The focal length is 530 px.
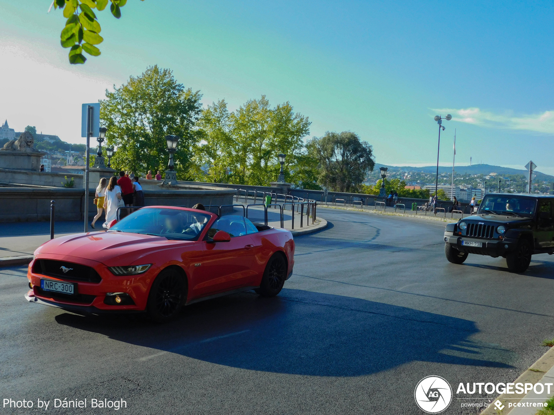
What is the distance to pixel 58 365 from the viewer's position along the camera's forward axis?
190 inches

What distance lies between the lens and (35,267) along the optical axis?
632 centimetres

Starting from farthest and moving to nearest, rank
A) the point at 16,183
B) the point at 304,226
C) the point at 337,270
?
the point at 16,183 → the point at 304,226 → the point at 337,270

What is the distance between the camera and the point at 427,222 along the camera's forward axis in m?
34.6

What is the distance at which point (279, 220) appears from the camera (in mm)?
24594

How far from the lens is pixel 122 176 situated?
1716 centimetres

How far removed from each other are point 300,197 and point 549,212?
35.7 m

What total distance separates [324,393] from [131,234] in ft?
12.1

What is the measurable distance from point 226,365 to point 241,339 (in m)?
0.92

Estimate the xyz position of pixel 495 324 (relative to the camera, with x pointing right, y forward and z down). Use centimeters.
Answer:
(306, 740, 164)

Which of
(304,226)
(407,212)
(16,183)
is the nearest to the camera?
(304,226)

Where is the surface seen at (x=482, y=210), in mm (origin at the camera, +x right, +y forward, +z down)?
(5545, 14227, 71)

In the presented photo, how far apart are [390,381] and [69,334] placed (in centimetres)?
349

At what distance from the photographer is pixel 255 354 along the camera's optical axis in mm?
5461

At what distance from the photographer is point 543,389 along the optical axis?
4629mm

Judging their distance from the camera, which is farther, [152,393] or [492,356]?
[492,356]

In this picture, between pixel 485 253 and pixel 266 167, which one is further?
pixel 266 167

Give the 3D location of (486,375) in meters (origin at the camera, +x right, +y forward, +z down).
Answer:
(2.09, 5.26, 1.67)

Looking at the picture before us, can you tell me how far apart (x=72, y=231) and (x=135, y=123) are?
162ft

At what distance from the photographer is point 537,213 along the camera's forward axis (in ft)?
44.2

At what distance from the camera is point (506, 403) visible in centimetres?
436

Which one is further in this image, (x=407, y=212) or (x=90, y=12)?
(x=407, y=212)

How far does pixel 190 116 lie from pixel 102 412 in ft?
200
